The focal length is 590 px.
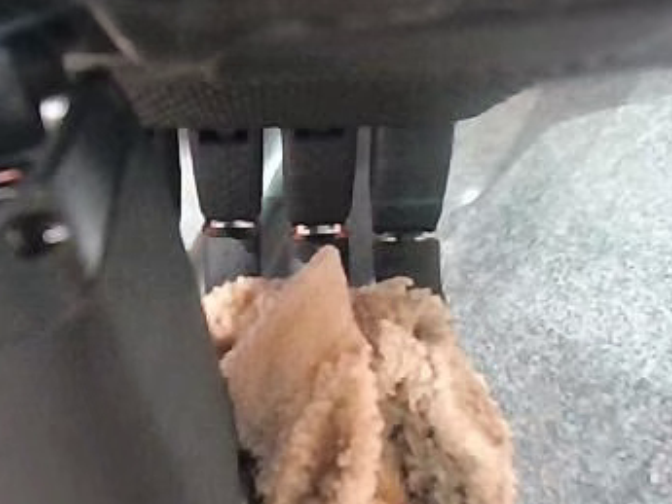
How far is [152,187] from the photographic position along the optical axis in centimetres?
6.3

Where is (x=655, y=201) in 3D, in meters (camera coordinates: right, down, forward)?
(0.235, -0.036, 0.477)

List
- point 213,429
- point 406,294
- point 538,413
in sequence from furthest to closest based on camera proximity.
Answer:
point 538,413 → point 406,294 → point 213,429

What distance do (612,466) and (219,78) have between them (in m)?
0.453

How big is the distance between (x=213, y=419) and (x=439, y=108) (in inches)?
2.04

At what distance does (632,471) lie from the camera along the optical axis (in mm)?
426

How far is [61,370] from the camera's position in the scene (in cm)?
5.5

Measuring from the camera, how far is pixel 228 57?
2.38 inches

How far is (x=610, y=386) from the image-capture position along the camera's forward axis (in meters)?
0.449

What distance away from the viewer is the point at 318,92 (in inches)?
3.06

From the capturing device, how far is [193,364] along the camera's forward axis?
0.070 metres

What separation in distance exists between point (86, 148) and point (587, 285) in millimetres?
476

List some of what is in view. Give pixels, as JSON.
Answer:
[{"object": "cloth", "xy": [388, 473]}]

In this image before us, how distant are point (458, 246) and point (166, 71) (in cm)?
49.5

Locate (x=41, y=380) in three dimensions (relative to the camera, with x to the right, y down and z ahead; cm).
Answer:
(-3.0, 1.3, 5.6)

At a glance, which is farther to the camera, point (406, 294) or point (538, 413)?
point (538, 413)

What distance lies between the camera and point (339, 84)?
77mm

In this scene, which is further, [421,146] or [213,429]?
[421,146]
